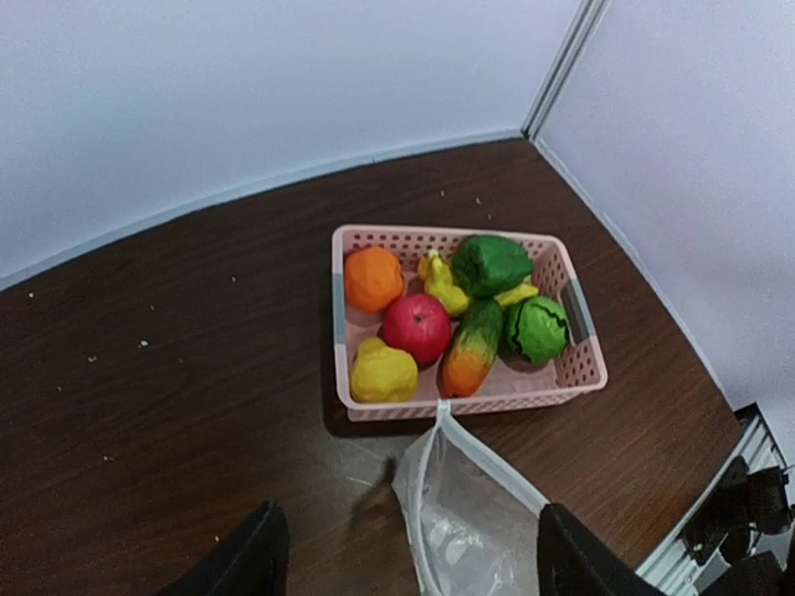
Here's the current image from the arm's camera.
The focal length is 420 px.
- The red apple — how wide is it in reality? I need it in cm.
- 7.6 cm
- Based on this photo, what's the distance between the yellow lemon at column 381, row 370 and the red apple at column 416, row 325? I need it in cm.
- 6.2 cm
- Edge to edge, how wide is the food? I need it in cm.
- 7.4 cm
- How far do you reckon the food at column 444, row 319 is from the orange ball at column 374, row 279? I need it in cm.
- 8.6 cm
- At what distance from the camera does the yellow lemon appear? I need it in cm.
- 40.3 cm
